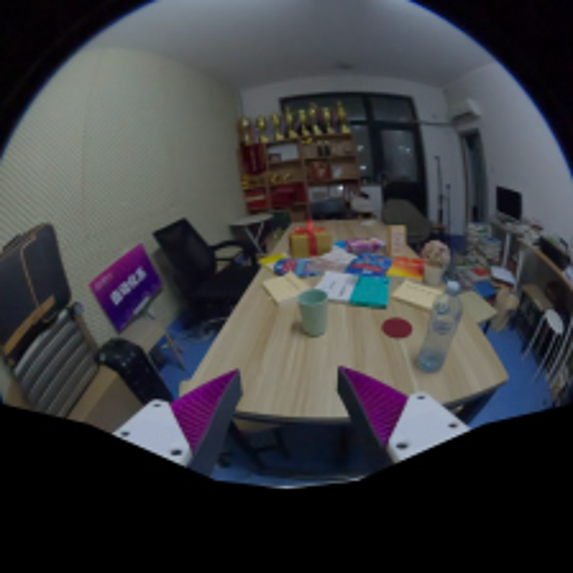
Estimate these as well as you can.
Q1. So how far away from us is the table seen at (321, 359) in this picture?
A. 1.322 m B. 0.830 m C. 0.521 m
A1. C

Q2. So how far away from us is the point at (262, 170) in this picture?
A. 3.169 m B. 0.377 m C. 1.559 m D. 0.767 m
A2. A

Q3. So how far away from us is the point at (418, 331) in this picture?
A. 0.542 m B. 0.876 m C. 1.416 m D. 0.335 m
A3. A

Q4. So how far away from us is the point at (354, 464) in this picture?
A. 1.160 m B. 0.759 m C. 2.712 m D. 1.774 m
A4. B

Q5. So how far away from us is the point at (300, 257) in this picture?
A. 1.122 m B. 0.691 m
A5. A

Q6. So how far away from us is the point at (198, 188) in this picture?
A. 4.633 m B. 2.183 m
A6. B

